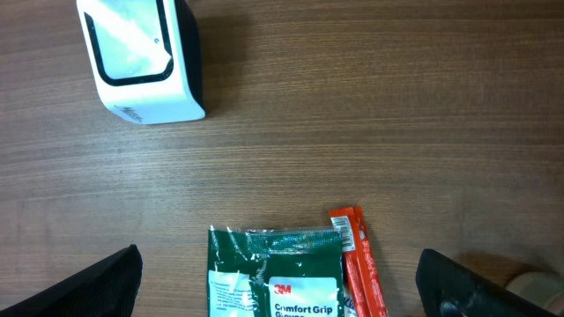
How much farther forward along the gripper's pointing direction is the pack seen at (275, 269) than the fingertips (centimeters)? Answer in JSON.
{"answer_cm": 12.3}

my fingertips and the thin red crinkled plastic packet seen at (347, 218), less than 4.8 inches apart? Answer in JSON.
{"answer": false}

